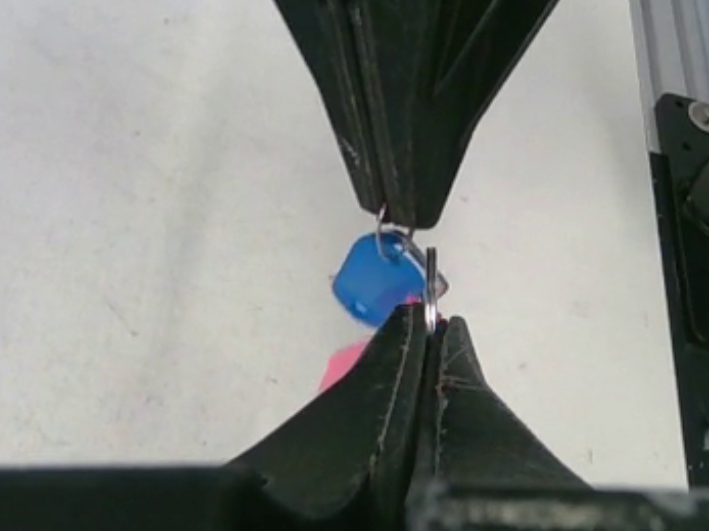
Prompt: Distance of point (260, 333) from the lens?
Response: about 40.1 centimeters

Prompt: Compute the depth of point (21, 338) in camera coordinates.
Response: about 37.9 centimeters

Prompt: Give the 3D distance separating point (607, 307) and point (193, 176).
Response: about 24.2 centimeters

